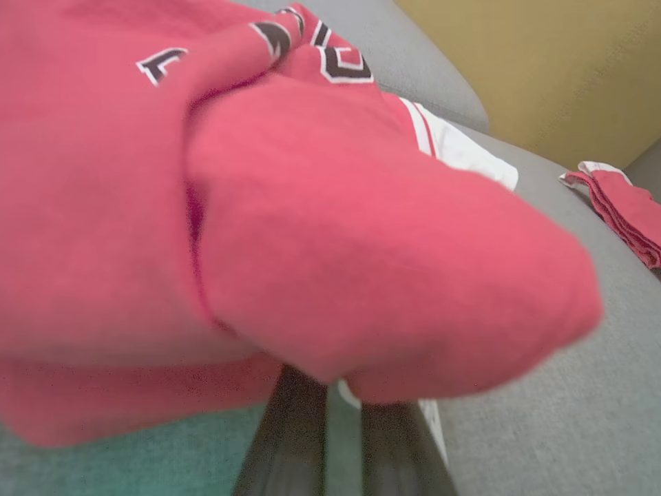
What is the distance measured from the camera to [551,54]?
1.871ft

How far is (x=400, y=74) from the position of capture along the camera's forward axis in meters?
0.509

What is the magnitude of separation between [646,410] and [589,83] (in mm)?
569

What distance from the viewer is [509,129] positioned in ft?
2.078

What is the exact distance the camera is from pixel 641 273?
0.947 ft

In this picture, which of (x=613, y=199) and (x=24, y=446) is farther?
(x=613, y=199)

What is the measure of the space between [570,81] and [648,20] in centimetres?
12.2

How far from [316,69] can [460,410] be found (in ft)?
0.456

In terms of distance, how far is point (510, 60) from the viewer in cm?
64.2

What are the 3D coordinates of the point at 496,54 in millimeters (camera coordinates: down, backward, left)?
(-389, -672, -335)

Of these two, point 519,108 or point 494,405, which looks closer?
point 494,405

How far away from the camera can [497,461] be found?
11.5 cm

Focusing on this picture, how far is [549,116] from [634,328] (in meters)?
0.497

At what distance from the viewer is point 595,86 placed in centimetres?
53.3

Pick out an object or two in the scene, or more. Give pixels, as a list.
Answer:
- red cloth (244,206)

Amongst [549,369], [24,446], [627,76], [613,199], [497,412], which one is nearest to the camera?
[24,446]

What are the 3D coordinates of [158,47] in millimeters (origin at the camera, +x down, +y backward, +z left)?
(-89, -152, 76)

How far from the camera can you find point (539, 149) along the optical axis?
0.616 meters
